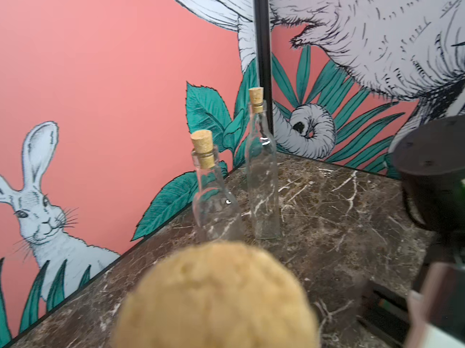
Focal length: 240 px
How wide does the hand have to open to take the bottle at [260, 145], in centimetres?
I'd say 5.3 cm.

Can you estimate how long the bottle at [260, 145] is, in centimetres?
Roughly 27.2 cm at its longest.

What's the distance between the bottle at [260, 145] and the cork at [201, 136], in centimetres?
About 16.7 cm, straight-line.

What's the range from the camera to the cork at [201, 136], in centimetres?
Close to 25.2 cm.

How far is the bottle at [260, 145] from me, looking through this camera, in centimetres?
About 39.8 cm from the camera.

